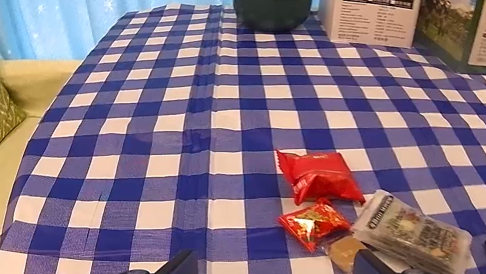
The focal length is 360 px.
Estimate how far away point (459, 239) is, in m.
0.229
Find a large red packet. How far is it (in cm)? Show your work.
Pixel: (319, 176)
Endpoints: (284, 177), (353, 175)
Apparent size = sqrt((353 - 284)^2 + (177 - 175)^2) = 69 px
True size: about 5.4 cm
Depth = focal length * true size / apparent size = 360 * 5.4 / 69 = 28.2 cm
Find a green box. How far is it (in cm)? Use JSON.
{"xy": [485, 5], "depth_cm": 39.3}
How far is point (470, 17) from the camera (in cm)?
40.9
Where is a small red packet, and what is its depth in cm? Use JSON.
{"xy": [313, 222], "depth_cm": 23.9}
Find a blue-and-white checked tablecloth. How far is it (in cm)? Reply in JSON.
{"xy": [286, 95], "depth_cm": 38.0}
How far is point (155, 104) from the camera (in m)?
0.356
